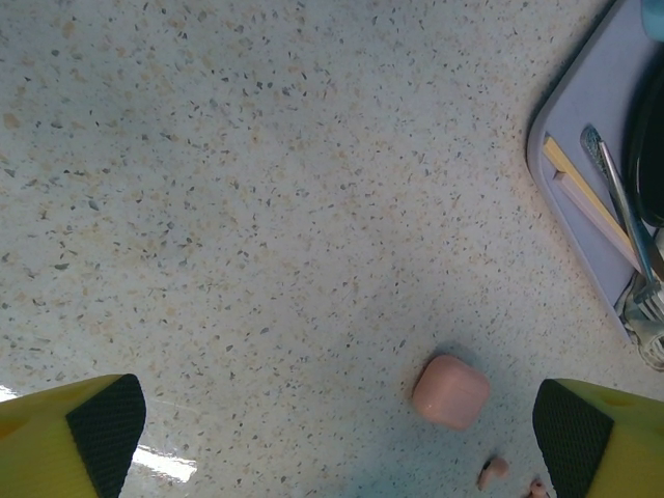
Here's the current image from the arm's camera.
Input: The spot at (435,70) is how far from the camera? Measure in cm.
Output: 21.6 cm
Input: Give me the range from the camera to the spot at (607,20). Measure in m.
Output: 0.261 m
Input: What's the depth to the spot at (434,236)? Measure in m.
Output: 0.245 m
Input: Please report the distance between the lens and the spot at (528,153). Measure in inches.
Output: 10.3 in
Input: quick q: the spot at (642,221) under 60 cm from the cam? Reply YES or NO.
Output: YES
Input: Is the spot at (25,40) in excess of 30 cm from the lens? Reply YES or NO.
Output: NO
